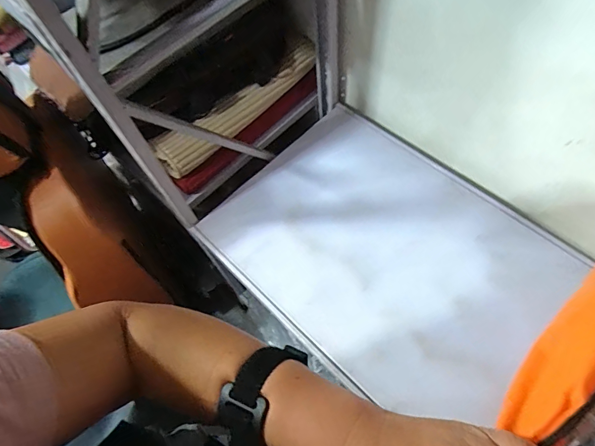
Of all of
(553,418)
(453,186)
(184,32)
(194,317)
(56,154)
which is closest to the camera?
(553,418)

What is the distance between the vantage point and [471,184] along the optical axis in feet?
2.901

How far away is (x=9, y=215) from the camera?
2.362 ft

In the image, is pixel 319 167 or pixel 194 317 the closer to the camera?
pixel 194 317

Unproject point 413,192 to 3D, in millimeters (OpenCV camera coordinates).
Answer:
(259, -67, 845)

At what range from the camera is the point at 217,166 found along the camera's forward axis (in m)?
0.886

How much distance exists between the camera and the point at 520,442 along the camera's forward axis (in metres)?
0.224

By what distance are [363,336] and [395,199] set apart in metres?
0.306

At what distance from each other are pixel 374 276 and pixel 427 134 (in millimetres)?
373

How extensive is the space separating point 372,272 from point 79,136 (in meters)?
0.773

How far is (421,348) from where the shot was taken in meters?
0.665

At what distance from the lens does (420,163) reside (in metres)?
0.916

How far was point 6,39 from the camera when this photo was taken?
3.929ft

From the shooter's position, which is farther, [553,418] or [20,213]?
[20,213]

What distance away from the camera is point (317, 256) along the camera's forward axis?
77.5 centimetres

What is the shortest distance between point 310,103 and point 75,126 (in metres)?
0.573

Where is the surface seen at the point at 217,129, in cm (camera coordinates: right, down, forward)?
(-18.4, -21.5, 87.5)

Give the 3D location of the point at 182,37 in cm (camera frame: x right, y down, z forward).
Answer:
(-18.2, -29.3, 60.4)

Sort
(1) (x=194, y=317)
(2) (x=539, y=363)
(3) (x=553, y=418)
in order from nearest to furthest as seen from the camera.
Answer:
(3) (x=553, y=418) < (2) (x=539, y=363) < (1) (x=194, y=317)

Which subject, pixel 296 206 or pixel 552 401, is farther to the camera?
pixel 296 206

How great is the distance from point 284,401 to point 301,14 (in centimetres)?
89.6

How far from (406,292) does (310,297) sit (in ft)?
0.602

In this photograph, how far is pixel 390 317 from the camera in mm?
700
